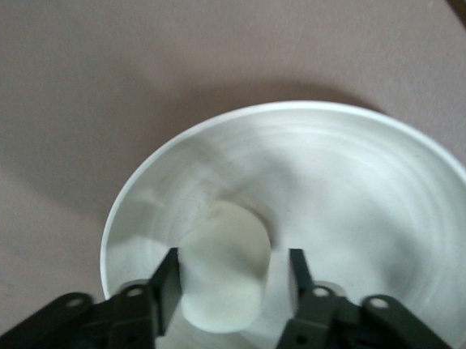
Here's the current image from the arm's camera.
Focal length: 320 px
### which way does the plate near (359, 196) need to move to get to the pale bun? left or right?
left

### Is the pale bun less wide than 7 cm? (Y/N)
Y

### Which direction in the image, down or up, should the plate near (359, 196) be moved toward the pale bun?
down

